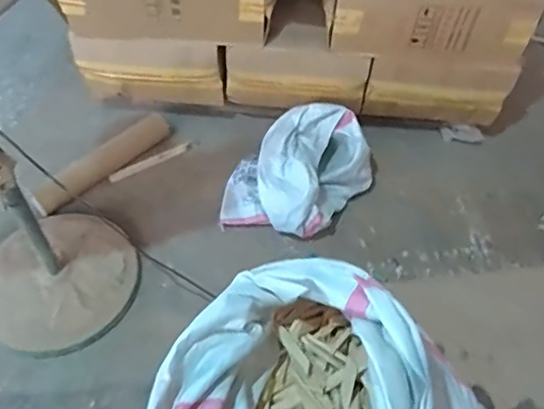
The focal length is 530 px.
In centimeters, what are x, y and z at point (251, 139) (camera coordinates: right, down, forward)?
(-6.5, -21.9, 178.0)

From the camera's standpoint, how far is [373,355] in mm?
630

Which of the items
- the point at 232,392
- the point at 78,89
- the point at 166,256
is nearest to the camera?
the point at 232,392

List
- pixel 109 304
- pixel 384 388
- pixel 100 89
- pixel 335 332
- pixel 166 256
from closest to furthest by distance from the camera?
pixel 384 388 < pixel 335 332 < pixel 109 304 < pixel 166 256 < pixel 100 89

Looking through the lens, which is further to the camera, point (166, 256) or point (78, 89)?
point (78, 89)

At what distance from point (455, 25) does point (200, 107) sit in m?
0.855

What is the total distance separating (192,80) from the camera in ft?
5.577

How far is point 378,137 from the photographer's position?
179.3 cm

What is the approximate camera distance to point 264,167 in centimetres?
154.0

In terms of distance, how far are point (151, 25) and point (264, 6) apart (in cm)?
34.9

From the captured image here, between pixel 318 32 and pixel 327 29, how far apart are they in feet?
0.155

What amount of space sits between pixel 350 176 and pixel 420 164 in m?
0.308

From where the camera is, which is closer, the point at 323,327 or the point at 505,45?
the point at 323,327

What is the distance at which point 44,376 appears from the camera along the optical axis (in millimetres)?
1346

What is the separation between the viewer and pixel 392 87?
1646 millimetres

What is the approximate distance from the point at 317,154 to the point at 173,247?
508 mm

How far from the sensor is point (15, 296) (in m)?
1.427

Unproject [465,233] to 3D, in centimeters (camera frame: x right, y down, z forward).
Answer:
(59.6, 8.7, 161.8)

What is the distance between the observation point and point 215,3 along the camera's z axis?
1486 millimetres

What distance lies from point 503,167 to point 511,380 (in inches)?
38.76

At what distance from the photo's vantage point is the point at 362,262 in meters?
1.544

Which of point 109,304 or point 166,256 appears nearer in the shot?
point 109,304

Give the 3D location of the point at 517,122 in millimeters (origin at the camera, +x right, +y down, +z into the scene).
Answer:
(862, -289, 1817)
